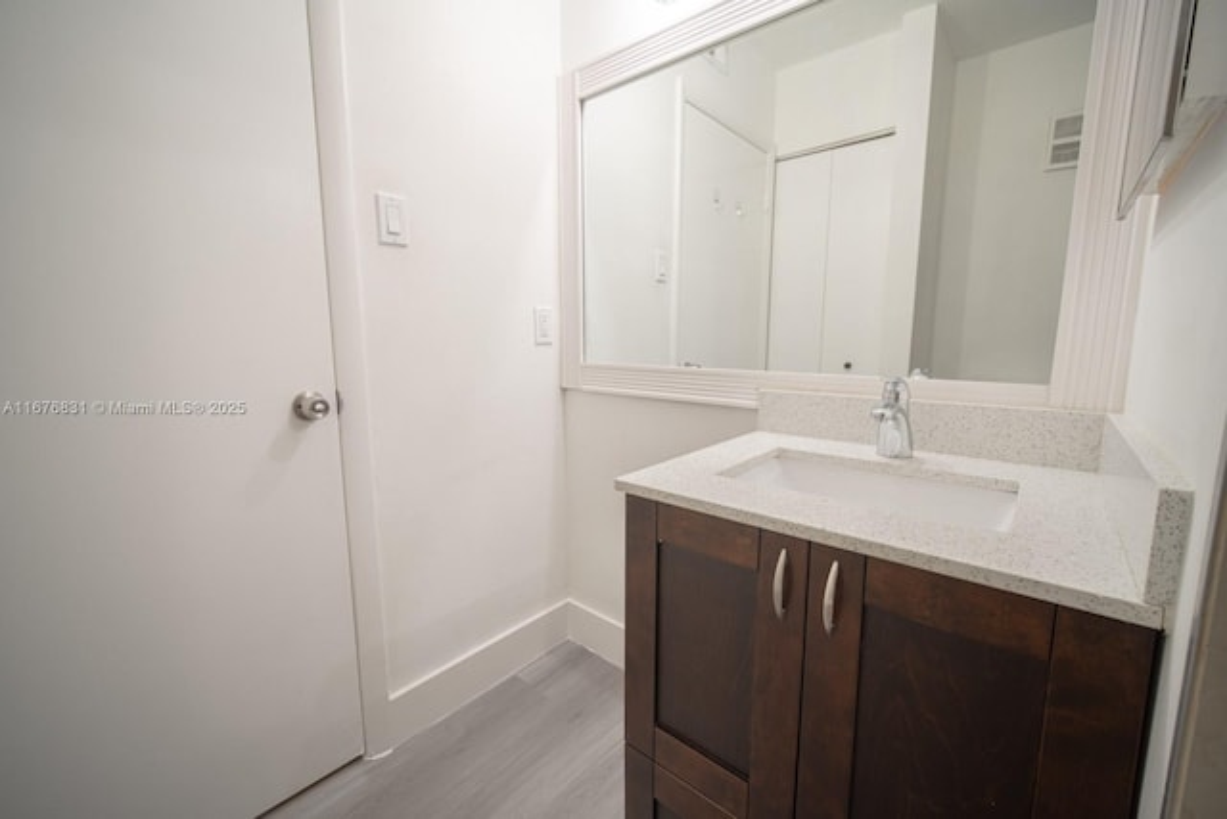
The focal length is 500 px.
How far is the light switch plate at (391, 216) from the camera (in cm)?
122.9
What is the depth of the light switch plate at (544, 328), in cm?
166.9
